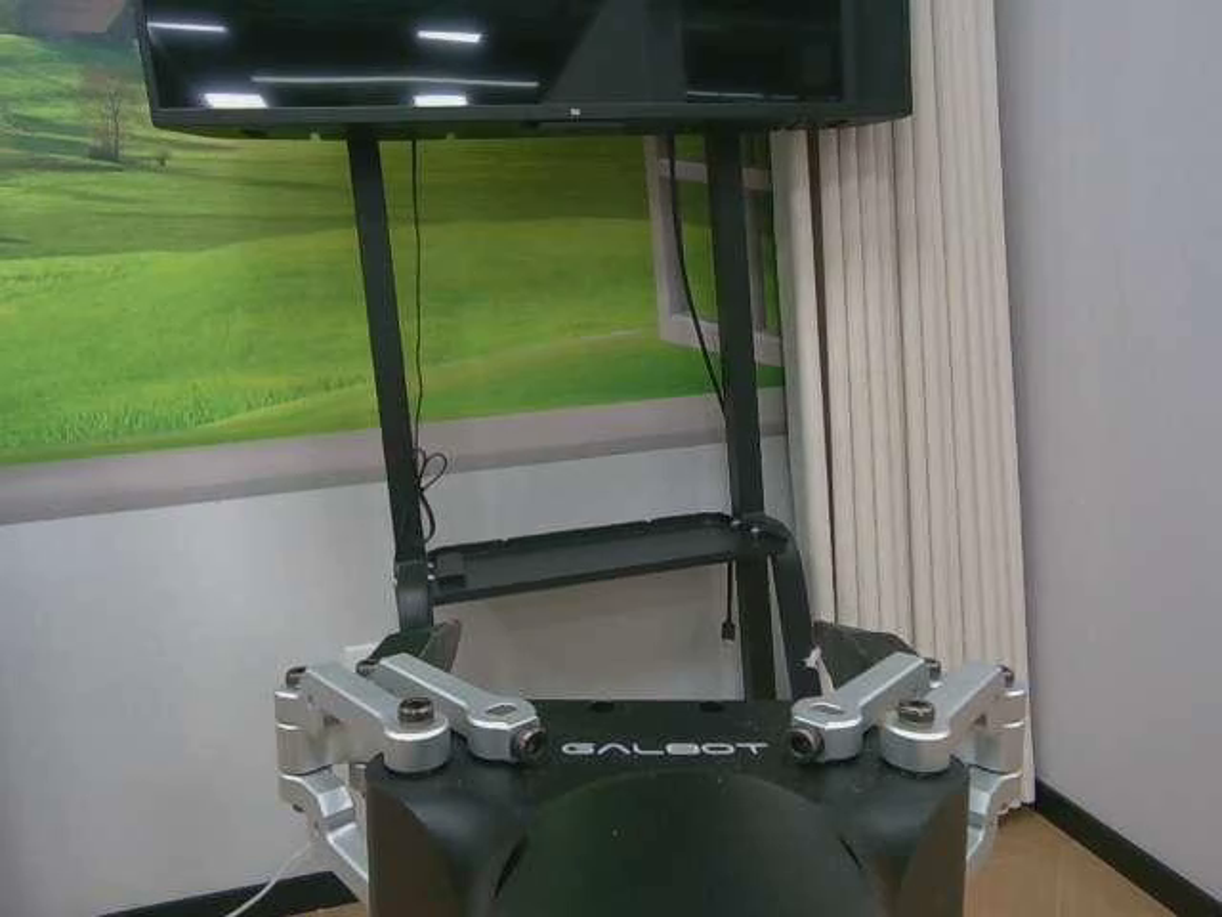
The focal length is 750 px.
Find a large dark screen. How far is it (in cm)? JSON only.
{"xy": [514, 58], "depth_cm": 90.8}
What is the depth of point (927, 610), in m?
1.228
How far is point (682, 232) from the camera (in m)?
1.233
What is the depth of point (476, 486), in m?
1.215
